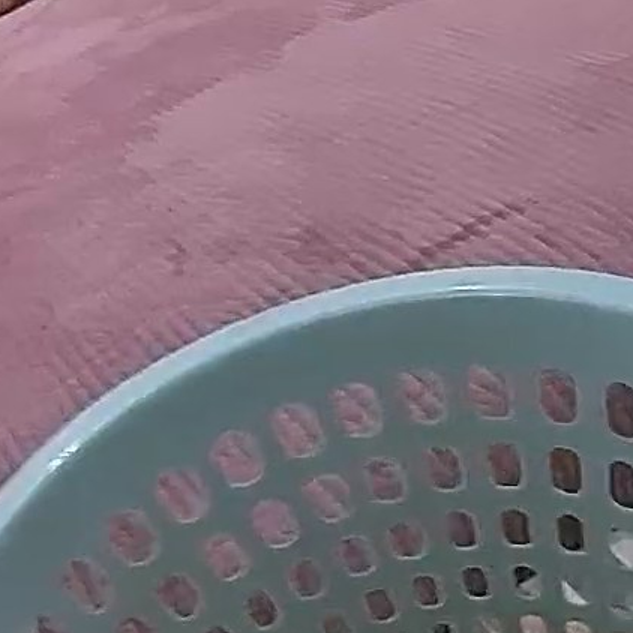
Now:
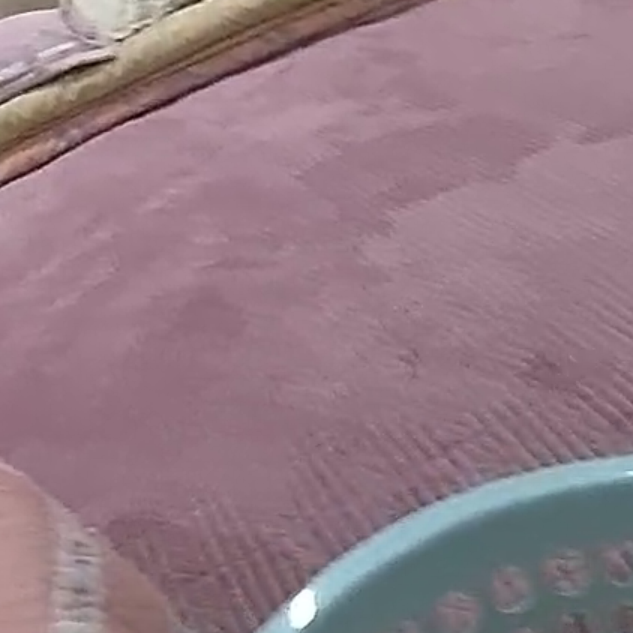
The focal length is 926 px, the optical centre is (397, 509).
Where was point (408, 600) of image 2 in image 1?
[117, 487]
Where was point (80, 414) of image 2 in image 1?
out of view
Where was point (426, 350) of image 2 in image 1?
[192, 245]
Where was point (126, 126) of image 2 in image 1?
out of view
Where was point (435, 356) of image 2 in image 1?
[202, 249]
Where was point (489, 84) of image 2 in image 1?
out of view
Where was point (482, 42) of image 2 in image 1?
out of view
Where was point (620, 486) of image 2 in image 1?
[333, 321]
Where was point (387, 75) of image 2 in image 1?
out of view
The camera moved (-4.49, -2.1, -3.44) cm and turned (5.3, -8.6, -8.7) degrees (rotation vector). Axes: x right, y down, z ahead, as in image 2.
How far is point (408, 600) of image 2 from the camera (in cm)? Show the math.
In image 1: (117, 487)
Lens distortion: too large to triangulate
Depth by eye ≈ 30.2 cm
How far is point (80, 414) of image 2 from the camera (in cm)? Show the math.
In image 1: out of view, so can't triangulate
Depth by eye ≈ 76.5 cm
